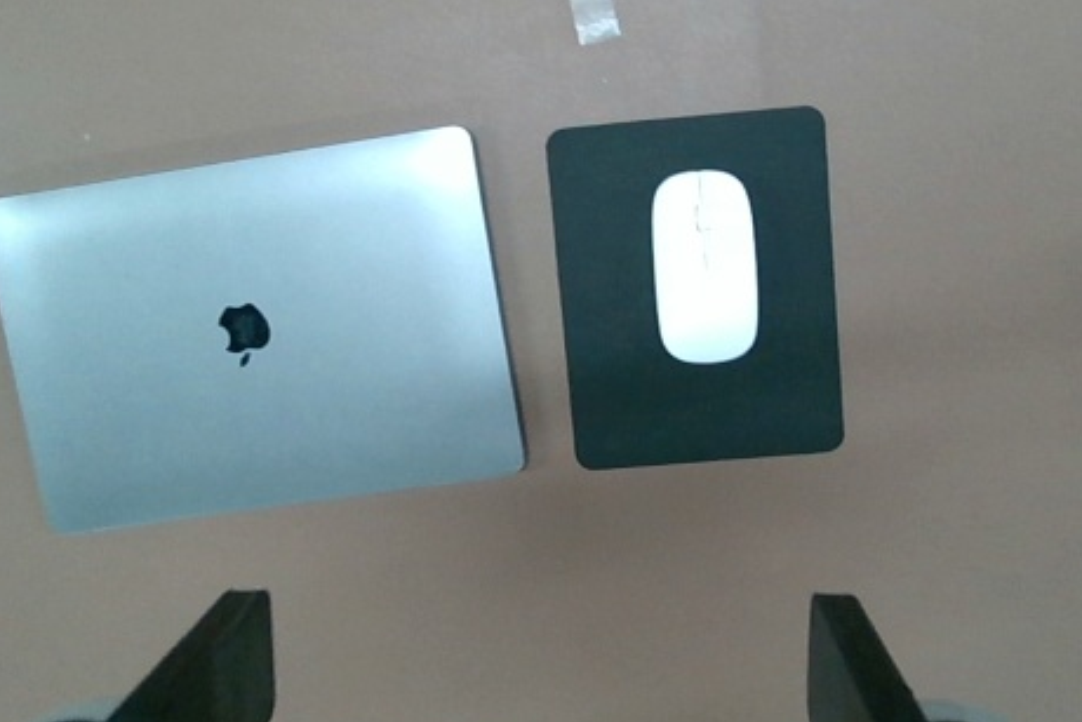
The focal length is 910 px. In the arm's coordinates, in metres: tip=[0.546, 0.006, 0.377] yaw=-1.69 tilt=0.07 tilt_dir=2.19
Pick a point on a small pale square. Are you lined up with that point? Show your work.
Small pale square: at (596, 15)
Going straight down, the gripper lands at: (617, 289)
Offset right in the image: about -0.010 m
Offset up in the image: about 0.160 m
Image right, in the arm's axes = (cos(yaw), sin(yaw)) = (cos(-1.69), sin(-1.69)) = (-0.119, -0.993)
Image up, in the arm's axes = (-sin(yaw), cos(yaw)) = (0.993, -0.119)
Move = offset right * image right + offset up * image up = -0.010 * (-0.119, -0.993) + 0.160 * (0.993, -0.119) = (0.160, -0.009) m
New position = tip + move = (0.546, 0.006) + (0.160, -0.009) = (0.706, -0.003) m
Distance to move = sqrt(0.160^2 + (-0.009)^2) = 0.160 m
Lined up (within 0.02 m)? 0.160 >= 0.02, so no
